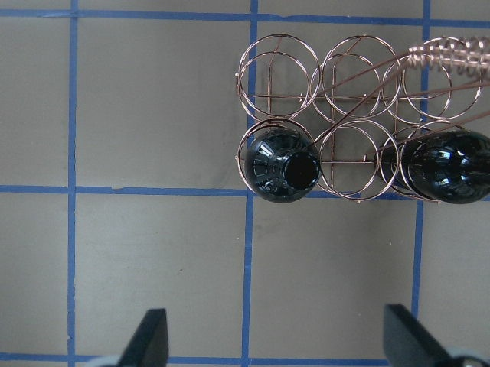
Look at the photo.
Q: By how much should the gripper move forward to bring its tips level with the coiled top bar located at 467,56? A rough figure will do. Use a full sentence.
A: The forward distance from the fingertips along the gripper's axis to the coiled top bar located at 467,56 is 13mm.
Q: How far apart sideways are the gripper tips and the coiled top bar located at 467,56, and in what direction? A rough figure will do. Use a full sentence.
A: The sideways correction needed to align the end effector with the coiled top bar located at 467,56 is 90mm right.
